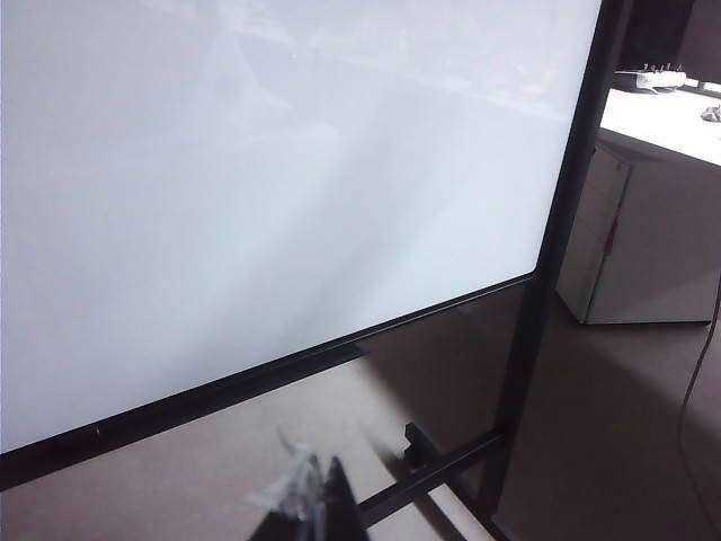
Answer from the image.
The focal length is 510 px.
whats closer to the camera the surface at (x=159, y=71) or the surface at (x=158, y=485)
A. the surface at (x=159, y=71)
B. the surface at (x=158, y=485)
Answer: A. the surface at (x=159, y=71)
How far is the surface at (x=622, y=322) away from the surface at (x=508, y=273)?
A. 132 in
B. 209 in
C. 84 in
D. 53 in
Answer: D. 53 in
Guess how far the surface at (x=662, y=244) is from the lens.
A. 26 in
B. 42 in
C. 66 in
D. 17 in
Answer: C. 66 in
